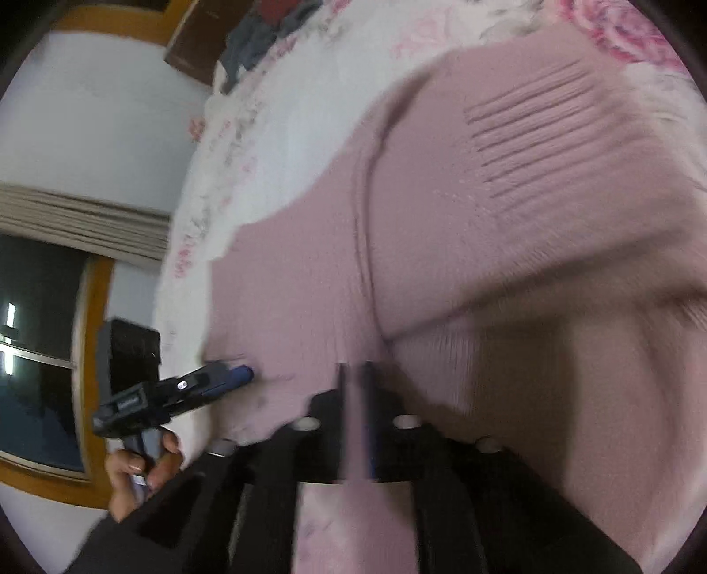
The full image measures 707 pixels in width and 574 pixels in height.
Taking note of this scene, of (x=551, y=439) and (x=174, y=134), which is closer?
(x=551, y=439)

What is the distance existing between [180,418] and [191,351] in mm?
171

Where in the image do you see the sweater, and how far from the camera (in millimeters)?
(486,198), 107 millimeters

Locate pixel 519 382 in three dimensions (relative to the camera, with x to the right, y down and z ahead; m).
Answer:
(0.069, 0.034, 0.094)

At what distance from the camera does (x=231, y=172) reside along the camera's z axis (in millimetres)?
473

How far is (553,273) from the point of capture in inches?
3.30

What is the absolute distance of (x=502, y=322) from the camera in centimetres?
10.4

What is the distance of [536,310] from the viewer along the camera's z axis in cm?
9.2

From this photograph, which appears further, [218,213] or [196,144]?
[196,144]

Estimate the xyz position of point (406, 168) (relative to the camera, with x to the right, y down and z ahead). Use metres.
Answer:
(0.032, -0.079, 0.147)

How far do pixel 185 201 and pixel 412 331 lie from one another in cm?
98.0

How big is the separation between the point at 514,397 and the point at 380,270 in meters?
0.101

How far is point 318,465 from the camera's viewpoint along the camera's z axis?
6.9 centimetres

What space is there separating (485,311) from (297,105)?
1.265 feet

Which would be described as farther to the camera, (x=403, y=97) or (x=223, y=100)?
(x=223, y=100)

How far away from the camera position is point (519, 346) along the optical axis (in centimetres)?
9.7

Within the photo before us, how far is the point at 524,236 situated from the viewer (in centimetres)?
9.2

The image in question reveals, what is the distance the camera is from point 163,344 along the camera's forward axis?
64.7 centimetres
